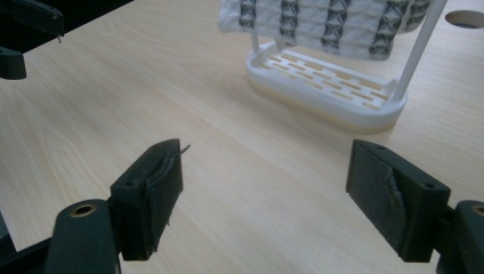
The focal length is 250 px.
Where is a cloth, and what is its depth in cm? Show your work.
Position in the image: (347, 27)
Edge pixels: (222, 30), (412, 30)
Size in the image = 412 - 222 = 190 px
Actual size ~ 14.3 cm
Distance from the camera = focal length * actual size / size in the image = 250 * 14.3 / 190 = 18.8 cm
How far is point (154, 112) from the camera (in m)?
0.29
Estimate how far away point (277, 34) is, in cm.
20.6
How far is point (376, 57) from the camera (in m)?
0.18
